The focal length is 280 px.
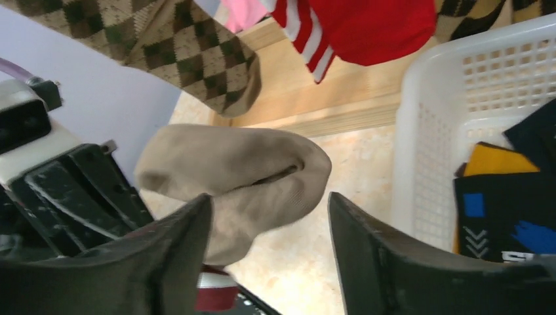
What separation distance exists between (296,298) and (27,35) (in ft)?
2.273

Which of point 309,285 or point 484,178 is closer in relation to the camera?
point 484,178

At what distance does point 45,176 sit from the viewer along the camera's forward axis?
0.652ft

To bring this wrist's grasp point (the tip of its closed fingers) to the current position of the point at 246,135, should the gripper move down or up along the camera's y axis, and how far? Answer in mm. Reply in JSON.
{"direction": "up", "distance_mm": 34}

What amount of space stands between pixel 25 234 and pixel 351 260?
25.2 centimetres

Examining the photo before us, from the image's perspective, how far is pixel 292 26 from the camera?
19.1 cm

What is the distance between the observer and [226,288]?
19.8 centimetres

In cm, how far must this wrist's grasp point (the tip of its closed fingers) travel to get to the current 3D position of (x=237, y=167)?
2.9

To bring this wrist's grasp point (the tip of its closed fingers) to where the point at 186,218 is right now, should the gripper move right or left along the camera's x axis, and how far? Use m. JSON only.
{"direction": "left", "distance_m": 0.033}

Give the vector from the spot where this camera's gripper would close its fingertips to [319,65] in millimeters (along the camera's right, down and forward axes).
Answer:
(39, -100, 89)

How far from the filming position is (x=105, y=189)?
21.4 cm

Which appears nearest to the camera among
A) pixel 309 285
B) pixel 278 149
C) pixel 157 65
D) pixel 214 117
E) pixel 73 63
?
pixel 278 149

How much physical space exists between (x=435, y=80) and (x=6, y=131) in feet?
1.163

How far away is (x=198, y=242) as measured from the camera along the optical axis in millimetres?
131

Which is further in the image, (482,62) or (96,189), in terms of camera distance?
(482,62)

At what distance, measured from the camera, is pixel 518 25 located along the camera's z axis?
0.230 m

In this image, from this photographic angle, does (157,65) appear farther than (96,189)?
Yes

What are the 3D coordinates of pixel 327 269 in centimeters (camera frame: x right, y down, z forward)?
(6.5, 14.4, 37.1)

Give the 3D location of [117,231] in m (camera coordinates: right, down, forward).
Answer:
(-0.117, 0.053, 0.205)

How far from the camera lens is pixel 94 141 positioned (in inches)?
26.46

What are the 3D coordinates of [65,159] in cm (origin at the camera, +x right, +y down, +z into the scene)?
(-16.0, 0.0, 21.0)

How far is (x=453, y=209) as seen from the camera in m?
0.296

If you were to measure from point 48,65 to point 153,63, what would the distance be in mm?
511

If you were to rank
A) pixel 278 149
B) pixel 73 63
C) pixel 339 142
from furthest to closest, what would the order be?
pixel 73 63 > pixel 339 142 > pixel 278 149

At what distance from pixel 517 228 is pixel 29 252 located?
0.414 m

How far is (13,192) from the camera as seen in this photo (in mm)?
189

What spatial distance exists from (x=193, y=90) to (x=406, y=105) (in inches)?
7.96
